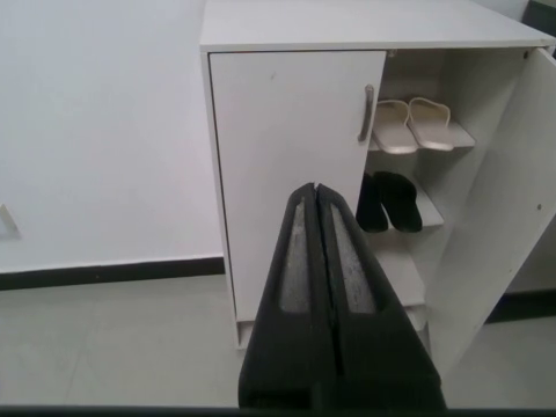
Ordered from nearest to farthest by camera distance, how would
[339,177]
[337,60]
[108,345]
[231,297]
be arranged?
[337,60] < [339,177] < [231,297] < [108,345]

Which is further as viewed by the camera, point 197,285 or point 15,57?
point 197,285

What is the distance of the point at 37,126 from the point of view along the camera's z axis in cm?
86.8

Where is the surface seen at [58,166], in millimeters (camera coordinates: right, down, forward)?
(-540, -104, 937)

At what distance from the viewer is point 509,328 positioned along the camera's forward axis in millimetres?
1131

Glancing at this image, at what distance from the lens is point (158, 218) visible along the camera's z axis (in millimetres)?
1075

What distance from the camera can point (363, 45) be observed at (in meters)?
0.534

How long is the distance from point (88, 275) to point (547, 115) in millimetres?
1221

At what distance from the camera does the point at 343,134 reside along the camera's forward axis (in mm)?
629

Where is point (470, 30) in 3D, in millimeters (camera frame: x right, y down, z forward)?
(305, -281, 589)

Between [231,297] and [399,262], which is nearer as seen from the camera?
[231,297]

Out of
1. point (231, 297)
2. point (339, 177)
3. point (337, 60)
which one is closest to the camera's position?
point (337, 60)

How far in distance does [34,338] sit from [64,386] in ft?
0.618

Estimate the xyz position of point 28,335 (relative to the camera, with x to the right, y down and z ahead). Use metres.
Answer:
(-0.716, 0.365, 1.084)

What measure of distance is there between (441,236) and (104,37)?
34.38 inches

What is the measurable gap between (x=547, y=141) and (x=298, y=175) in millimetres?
398

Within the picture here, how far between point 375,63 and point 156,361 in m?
0.929

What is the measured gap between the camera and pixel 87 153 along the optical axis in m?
0.922

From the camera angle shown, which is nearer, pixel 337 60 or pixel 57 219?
pixel 337 60

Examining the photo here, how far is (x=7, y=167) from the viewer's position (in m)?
0.925

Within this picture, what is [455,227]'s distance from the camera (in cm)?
86.1

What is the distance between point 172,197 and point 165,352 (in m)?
0.435

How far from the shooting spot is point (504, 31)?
59.4 cm
